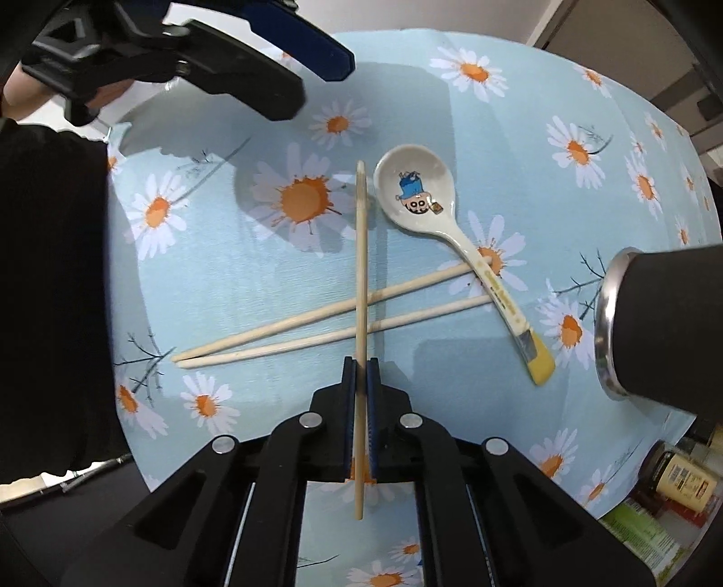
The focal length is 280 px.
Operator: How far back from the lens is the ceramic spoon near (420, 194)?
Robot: 13.6 cm
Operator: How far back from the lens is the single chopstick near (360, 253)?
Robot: 13.2 cm
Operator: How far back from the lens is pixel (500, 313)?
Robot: 13.9 cm
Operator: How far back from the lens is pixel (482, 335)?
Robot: 13.9 cm
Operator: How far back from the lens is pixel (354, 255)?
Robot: 14.1 cm
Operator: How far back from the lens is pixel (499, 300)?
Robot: 13.4 cm
